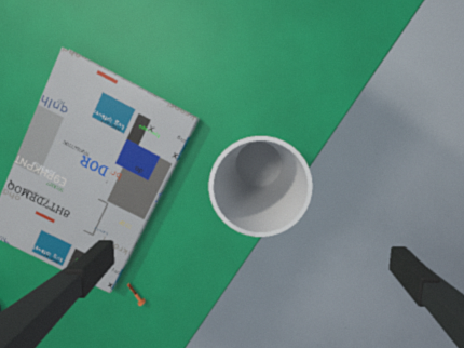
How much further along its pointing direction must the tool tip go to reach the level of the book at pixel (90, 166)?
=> About 7.2 inches.
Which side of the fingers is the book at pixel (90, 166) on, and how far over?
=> 5.9 inches to the left.
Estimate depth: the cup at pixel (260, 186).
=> About 12.4 inches.
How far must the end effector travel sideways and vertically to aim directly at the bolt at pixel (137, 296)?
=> 4.6 inches to the left / 5.5 inches down.
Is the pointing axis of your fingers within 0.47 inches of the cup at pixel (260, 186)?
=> Nope.
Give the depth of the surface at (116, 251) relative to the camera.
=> About 12.6 inches.
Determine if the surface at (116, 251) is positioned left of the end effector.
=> Yep.
